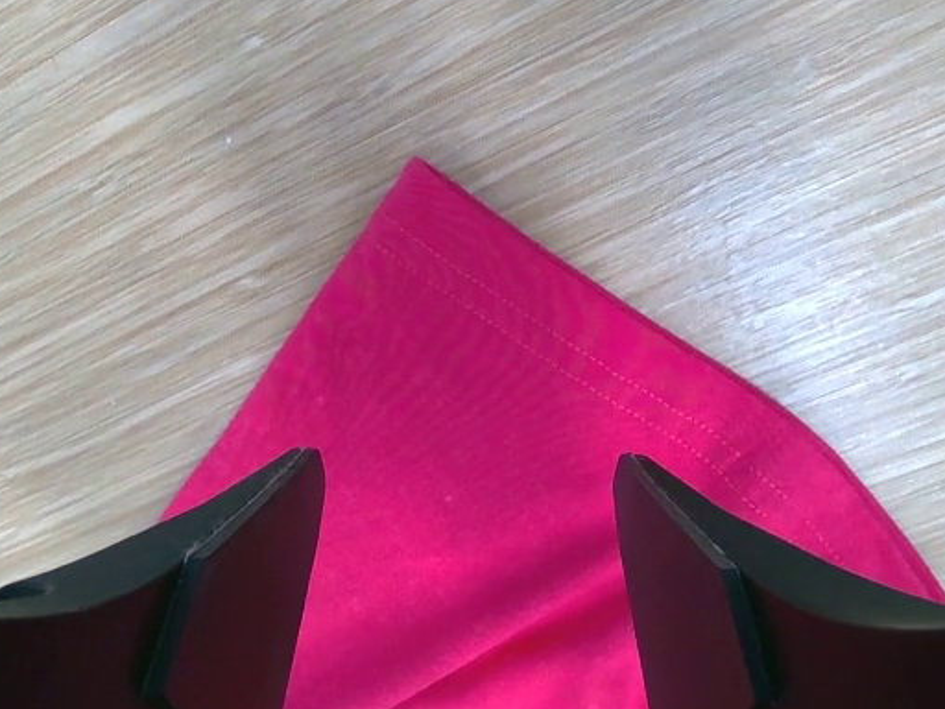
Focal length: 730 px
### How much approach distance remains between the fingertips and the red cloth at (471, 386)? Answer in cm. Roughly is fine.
4

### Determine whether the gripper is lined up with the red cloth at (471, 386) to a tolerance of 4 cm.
yes

